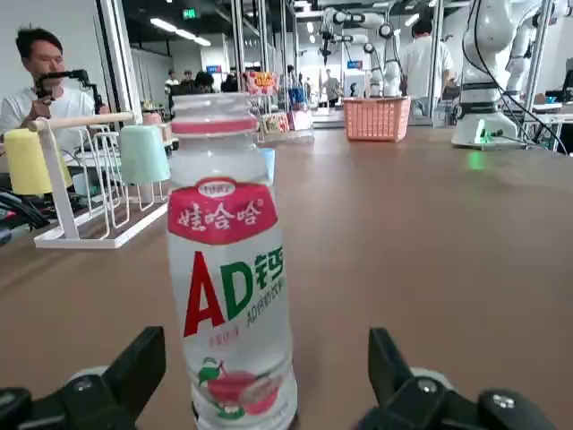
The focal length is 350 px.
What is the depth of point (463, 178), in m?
0.777
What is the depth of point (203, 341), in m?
0.174
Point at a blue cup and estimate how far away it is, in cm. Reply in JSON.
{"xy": [144, 157], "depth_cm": 52.9}
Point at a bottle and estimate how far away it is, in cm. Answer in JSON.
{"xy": [224, 228], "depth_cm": 15.3}
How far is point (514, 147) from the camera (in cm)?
113.2
